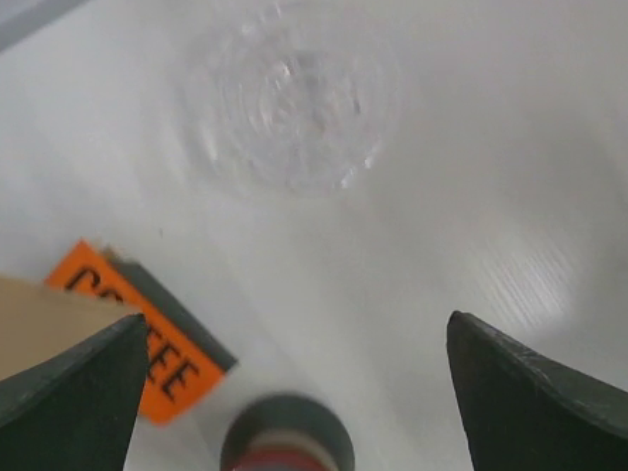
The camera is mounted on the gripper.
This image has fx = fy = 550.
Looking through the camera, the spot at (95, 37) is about 409 mm away.
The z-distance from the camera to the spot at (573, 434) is 82 mm.
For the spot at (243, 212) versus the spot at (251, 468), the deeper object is the spot at (243, 212).
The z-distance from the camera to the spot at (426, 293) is 381 mm.
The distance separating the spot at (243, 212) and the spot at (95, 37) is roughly 173 mm.
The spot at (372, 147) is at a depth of 395 mm.
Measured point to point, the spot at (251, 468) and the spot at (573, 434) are 217 mm apart.
